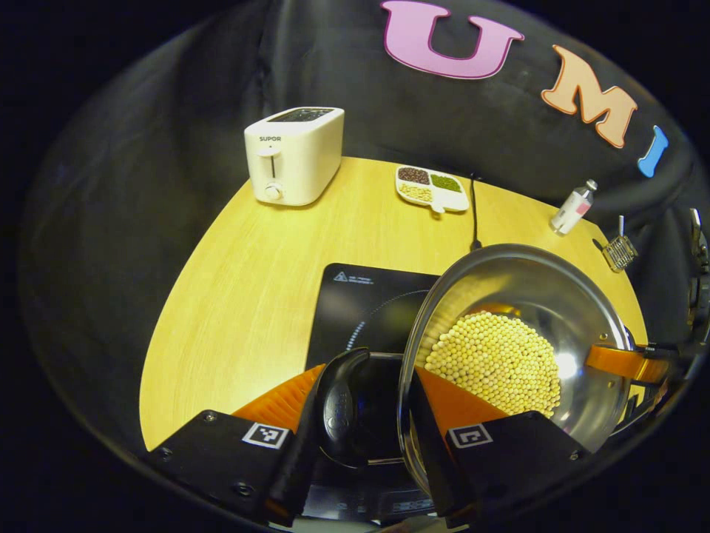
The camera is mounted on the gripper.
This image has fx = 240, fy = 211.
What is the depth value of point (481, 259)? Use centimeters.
Point (481, 259) sits about 15.6 cm away.

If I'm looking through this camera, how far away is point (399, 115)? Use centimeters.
45.8 cm.

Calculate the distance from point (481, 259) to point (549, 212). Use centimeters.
Estimated: 61.3 cm.

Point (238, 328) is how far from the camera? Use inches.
Roughly 10.3 in from the viewpoint.

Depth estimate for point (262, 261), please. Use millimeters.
The camera is 330 mm from point (262, 261).

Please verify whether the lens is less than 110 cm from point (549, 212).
Yes.

